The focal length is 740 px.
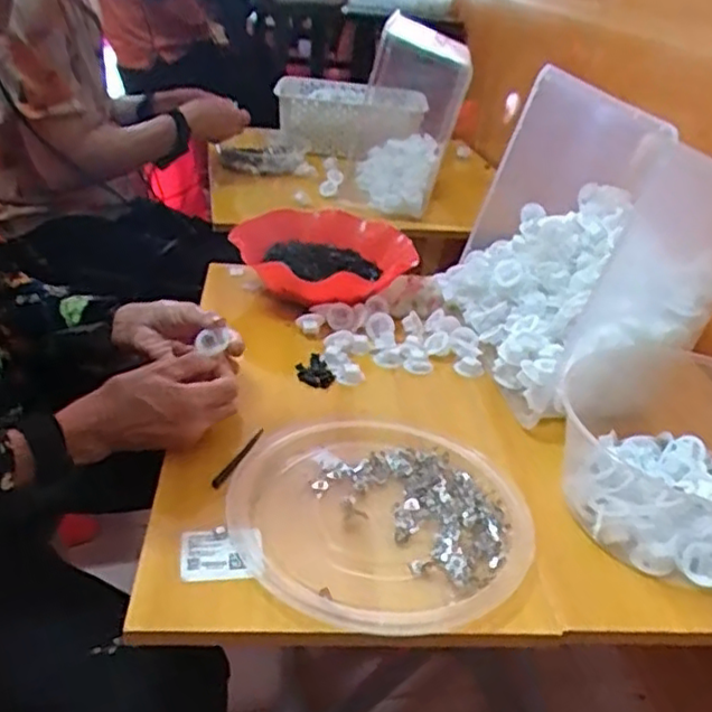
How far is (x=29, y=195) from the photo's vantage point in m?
1.075

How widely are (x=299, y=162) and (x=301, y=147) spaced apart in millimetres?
51

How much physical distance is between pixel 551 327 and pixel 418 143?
0.769 m

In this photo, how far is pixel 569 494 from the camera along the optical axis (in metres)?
0.644

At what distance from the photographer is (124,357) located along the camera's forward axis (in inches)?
29.36

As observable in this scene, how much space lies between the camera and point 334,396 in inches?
30.35

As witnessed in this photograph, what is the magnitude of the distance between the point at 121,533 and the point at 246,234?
20.51 inches

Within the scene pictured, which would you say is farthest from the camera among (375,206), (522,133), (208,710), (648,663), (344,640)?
(375,206)

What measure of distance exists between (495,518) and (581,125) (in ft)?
1.689

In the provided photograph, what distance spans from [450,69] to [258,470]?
3.774ft

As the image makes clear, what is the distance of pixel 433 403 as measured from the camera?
79.3cm

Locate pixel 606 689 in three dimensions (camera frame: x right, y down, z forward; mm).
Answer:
(346, 461, 1024)

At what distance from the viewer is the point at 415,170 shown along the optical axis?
141.4cm

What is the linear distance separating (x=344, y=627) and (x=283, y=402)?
0.299 meters

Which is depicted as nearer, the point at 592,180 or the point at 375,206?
the point at 592,180

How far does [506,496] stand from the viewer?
2.026 feet

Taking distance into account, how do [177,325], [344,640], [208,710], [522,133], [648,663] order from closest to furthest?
[344,640], [208,710], [177,325], [522,133], [648,663]

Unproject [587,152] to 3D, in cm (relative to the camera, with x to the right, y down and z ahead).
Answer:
(27.9, -24.5, 89.4)

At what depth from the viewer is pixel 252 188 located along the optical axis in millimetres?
1406

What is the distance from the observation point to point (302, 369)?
77.0 centimetres

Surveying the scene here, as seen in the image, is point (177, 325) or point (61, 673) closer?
point (61, 673)

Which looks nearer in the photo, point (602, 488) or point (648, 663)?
point (602, 488)

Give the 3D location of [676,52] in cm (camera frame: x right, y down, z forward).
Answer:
(47.9, -45.4, 110.5)
